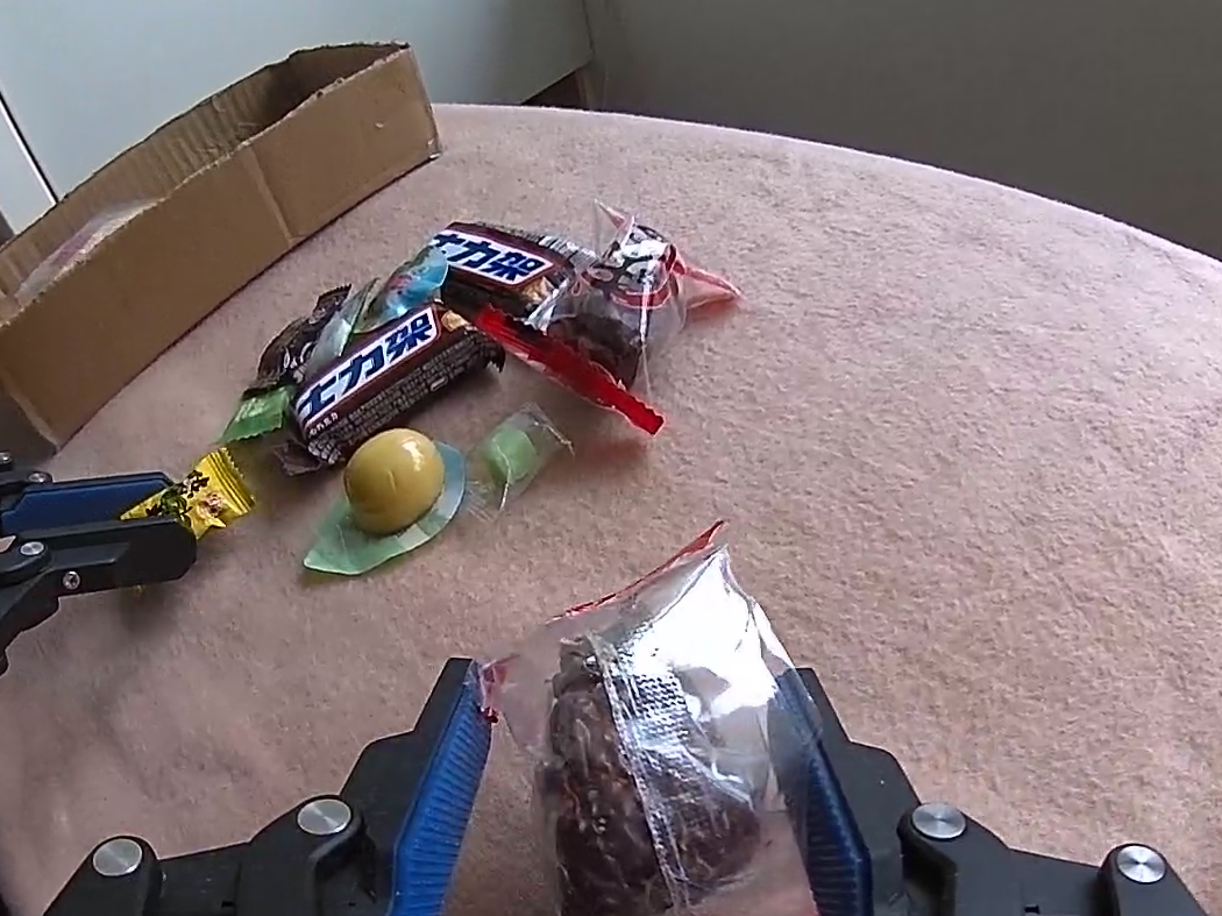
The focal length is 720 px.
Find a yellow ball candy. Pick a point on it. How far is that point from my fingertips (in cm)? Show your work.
Where the fingertips would meet: at (629, 697), depth ~ 12.9 cm
Yellow ball candy: at (395, 475), depth ~ 18.0 cm
Forward = object depth - fingertip depth = 18.0 - 12.9 = 5.1 cm
Right of the fingertips ~ -6.0 cm
Down from the fingertips ~ -4.3 cm
Straight-line distance = sqrt(forward**2 + right**2 + down**2) = sqrt(5.1**2 + (-6.0)**2 + (-4.3)**2) = 9.0 cm
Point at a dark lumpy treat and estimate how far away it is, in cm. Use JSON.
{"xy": [615, 885], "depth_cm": 9.1}
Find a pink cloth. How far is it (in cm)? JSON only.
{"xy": [1099, 533], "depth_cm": 15.3}
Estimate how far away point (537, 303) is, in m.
0.222
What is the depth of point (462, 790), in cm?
9.8
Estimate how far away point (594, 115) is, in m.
0.336
